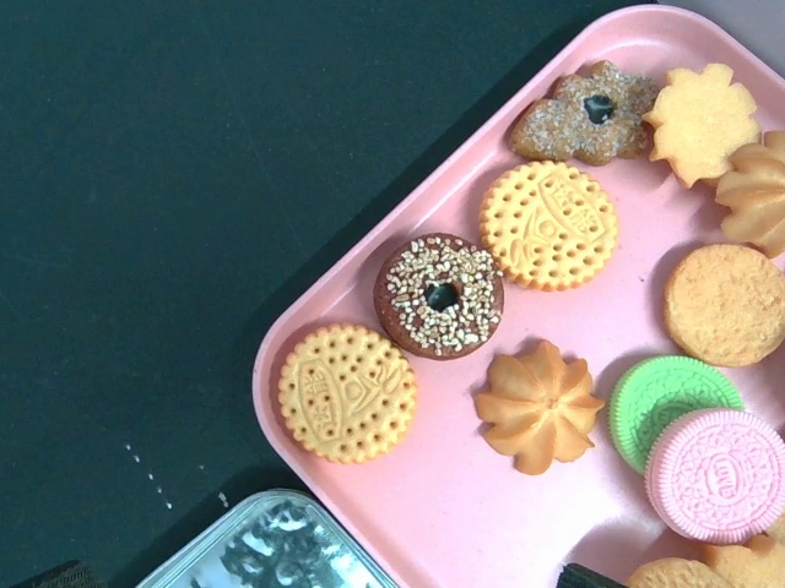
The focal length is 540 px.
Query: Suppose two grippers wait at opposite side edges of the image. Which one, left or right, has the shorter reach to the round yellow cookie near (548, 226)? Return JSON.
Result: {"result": "right"}
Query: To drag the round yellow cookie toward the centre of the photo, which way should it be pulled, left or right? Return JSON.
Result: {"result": "left"}
